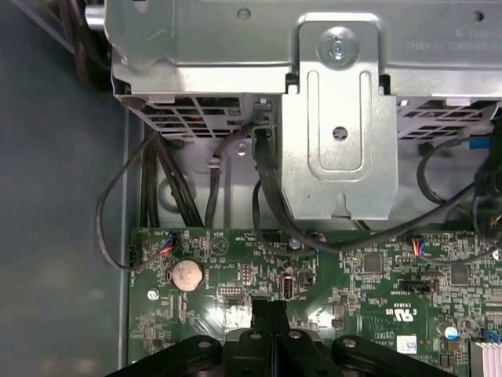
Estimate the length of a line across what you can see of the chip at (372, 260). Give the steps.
Real span ≈ 1.3 cm
Opposite edges: (372, 253), (372, 272)
Span in the image = 272 - 253 = 19 px
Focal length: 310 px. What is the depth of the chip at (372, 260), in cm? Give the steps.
Depth = focal length * real span / span in the image = 310 * 1.3 / 19 = 21.2 cm
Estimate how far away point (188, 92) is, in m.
0.13
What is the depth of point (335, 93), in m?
0.13
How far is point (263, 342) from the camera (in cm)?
10.6
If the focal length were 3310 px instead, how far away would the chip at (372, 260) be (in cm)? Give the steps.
Depth = focal length * real span / span in the image = 3310 * 1.3 / 19 = 226.5 cm
